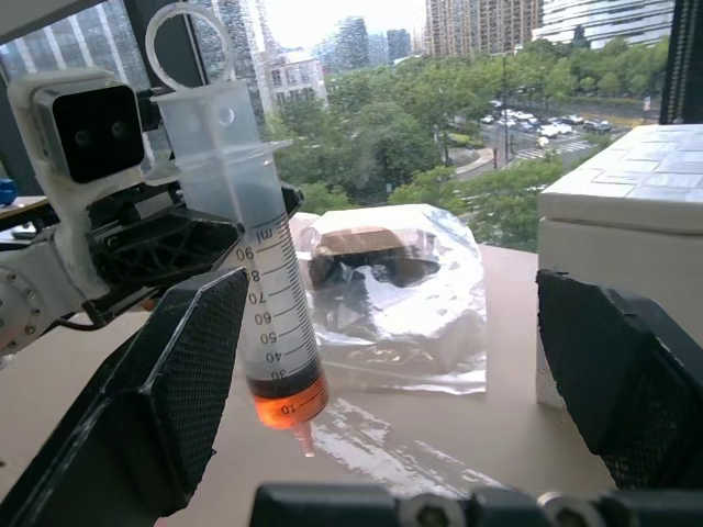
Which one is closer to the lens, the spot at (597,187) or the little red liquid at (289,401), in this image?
The little red liquid at (289,401).
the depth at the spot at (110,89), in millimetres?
About 194 mm.
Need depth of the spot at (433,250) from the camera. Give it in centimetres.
About 44.9 cm.
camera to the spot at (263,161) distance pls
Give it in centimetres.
About 17.0 cm.
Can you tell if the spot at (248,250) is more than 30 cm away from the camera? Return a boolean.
False
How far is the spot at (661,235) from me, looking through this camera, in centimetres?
About 23.1 cm.
